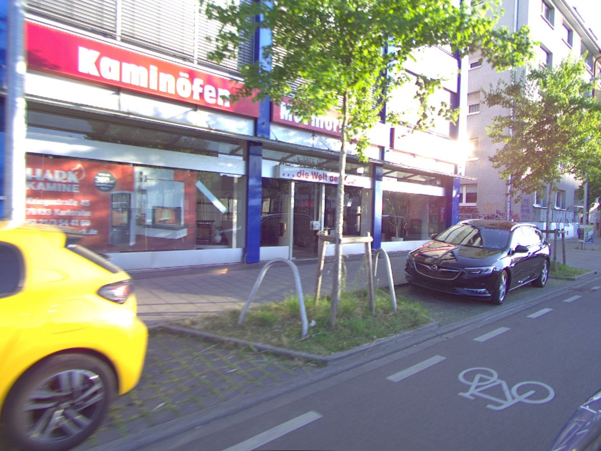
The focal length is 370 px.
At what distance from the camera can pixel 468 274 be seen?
675 cm

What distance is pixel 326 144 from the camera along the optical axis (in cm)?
1080

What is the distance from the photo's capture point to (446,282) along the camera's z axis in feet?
22.7

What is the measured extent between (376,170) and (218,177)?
17.5 feet

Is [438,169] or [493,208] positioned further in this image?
[493,208]

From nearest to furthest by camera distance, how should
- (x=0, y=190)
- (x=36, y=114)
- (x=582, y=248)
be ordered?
(x=0, y=190), (x=36, y=114), (x=582, y=248)

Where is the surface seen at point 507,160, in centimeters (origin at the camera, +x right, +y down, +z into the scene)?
(602, -182, 1098)

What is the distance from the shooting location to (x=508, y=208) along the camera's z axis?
71.8ft

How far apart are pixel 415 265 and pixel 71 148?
7.00m

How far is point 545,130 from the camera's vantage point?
11.4 metres

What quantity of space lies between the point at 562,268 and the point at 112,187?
12.3 metres

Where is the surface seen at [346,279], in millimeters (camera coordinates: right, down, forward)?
(966, 1090, 7933)

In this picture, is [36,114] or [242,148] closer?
[36,114]

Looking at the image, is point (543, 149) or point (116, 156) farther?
point (543, 149)

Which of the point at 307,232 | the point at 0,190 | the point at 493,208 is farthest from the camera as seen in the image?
the point at 493,208

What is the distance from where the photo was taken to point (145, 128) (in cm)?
841

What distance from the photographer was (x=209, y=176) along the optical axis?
36.3 feet

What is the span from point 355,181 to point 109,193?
23.7ft

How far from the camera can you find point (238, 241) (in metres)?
9.88

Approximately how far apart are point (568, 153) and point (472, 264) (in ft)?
18.9

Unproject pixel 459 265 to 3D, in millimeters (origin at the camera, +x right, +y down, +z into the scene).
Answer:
(2933, 701, 6948)

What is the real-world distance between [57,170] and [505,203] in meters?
22.4

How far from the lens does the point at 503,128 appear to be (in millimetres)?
12327
